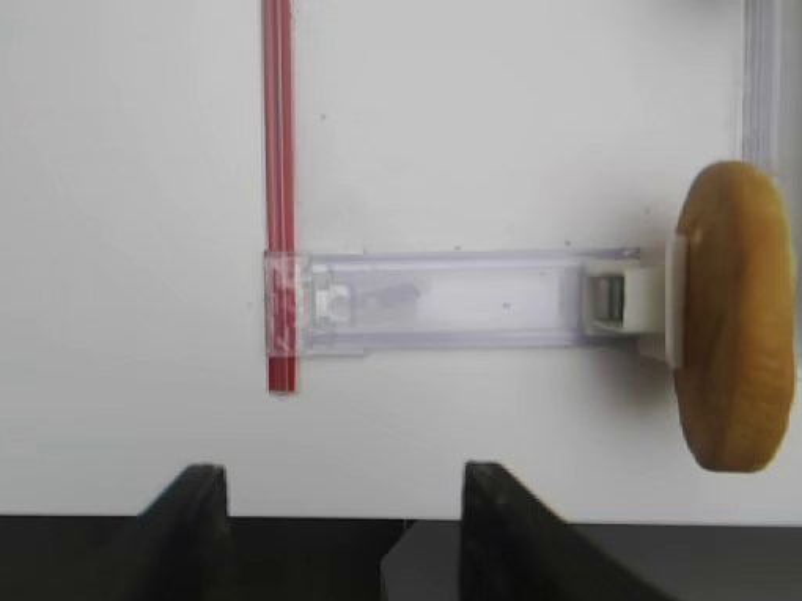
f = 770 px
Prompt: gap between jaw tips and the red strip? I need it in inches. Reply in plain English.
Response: Straight-line range from the fingertips to the red strip: 7.4 inches.

